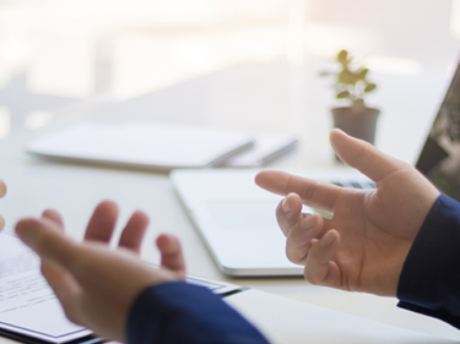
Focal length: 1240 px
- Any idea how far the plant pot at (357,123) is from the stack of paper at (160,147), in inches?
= 7.9
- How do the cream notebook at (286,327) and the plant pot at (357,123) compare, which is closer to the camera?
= cream notebook
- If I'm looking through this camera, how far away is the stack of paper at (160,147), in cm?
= 125.3
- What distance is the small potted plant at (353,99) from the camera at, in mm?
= 1243
